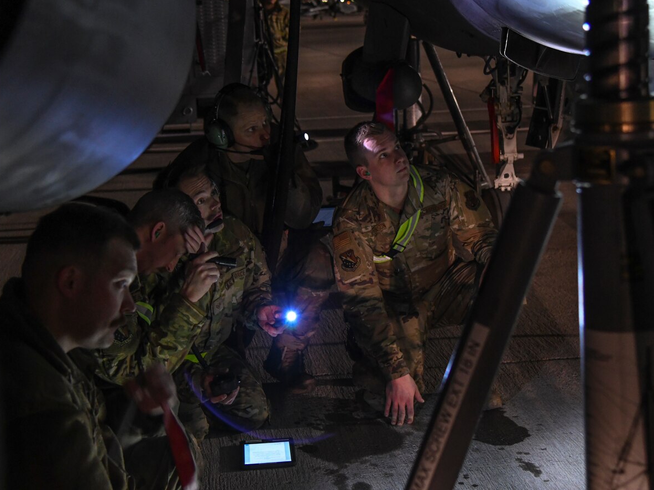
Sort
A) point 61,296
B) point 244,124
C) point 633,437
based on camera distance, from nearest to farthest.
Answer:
point 633,437 → point 61,296 → point 244,124

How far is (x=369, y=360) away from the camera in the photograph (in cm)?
328

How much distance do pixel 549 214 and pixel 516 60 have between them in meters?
2.19

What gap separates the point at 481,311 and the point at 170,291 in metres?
2.02

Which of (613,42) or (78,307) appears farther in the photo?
(78,307)

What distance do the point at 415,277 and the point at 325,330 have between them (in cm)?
80

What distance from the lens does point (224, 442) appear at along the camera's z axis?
2.98m

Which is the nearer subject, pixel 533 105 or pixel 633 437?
pixel 633 437

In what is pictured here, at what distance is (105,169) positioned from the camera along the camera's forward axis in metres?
0.84

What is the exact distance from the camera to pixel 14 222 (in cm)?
652

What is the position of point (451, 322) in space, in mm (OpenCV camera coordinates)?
(512, 319, 3426)

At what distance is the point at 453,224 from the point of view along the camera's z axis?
11.3 ft

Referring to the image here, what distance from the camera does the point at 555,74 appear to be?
312cm

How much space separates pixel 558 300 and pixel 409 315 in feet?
4.15

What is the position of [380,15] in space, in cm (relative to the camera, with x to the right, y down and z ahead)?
(24, -105, 381)

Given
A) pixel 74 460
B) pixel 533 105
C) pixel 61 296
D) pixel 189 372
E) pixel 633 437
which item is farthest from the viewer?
pixel 533 105

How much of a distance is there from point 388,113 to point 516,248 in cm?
313

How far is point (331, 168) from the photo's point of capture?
7478 mm

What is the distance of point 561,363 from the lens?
353cm

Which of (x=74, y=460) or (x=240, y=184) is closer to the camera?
(x=74, y=460)

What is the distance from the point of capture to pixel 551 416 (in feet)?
9.99

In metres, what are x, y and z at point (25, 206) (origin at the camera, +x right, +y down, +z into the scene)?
(-0.29, -0.04, 0.81)

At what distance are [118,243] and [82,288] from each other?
111mm
